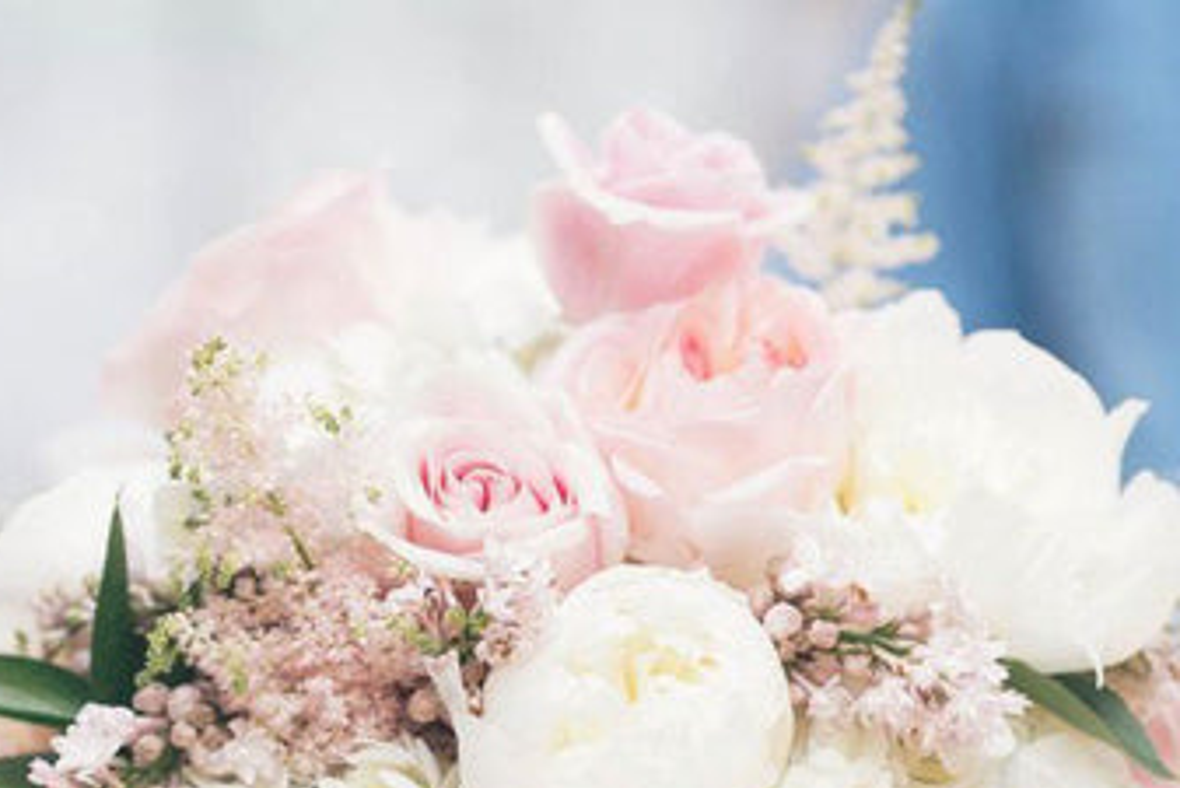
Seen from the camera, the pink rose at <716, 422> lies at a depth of eighty-four centimetres.
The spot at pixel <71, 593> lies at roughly eighty-eight centimetres from the camera.
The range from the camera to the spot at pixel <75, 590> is eighty-eight centimetres.
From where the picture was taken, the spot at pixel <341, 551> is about eighty-four centimetres away.
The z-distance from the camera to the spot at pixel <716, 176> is eighty-seven centimetres.
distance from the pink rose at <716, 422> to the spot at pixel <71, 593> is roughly eighteen centimetres
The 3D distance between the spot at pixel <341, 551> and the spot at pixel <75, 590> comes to eight centimetres.
